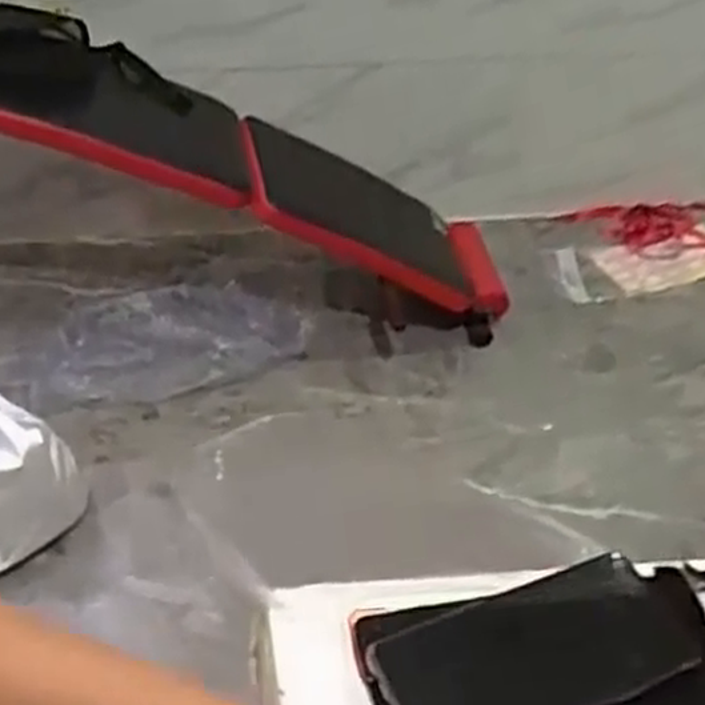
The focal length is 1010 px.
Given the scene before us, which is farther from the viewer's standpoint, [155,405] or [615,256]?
[615,256]

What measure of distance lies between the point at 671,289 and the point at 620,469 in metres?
0.435

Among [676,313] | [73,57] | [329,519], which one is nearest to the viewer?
[73,57]

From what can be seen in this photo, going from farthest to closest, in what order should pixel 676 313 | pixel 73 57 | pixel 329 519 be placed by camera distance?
pixel 676 313 > pixel 329 519 > pixel 73 57

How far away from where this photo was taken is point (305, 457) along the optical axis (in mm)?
1764

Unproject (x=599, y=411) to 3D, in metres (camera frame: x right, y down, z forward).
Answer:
(0.435, 0.109, 1.902)

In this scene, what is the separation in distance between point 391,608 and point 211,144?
1185mm

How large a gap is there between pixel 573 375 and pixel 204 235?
0.772 meters

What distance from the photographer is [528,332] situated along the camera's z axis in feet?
6.522

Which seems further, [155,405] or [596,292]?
[596,292]

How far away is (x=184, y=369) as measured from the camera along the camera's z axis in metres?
1.789

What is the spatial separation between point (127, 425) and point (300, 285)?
50.1 centimetres

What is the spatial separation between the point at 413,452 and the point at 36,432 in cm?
65.7

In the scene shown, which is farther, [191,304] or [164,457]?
[191,304]

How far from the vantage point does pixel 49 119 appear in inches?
60.06

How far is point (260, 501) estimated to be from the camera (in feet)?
5.667

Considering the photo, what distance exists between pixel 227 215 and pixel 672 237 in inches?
35.03

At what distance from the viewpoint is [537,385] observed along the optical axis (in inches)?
76.11

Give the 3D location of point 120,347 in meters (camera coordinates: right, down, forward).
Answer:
(-0.421, -0.010, 1.787)

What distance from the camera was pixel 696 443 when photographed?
1818 mm

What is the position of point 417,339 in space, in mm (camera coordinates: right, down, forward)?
(116, -23, 1935)

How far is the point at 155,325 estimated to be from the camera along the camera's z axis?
1824mm

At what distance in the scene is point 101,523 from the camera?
1548 mm
